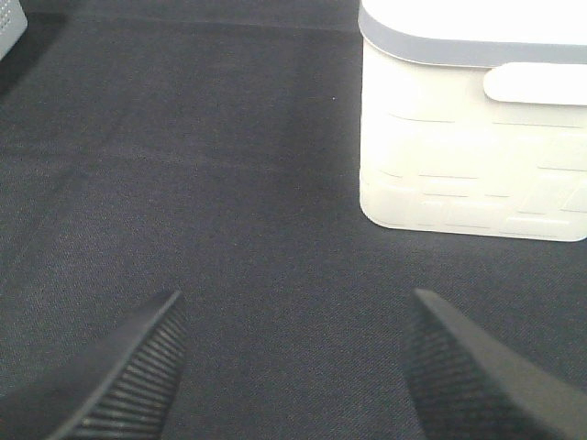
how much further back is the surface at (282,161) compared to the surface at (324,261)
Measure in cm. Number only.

8.0

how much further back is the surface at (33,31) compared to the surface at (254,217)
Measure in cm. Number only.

21.8

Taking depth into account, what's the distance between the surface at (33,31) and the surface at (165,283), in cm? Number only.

49.2

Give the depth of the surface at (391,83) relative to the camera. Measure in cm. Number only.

30.8

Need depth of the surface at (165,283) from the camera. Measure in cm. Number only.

41.3

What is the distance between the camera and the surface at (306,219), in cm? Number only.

45.5

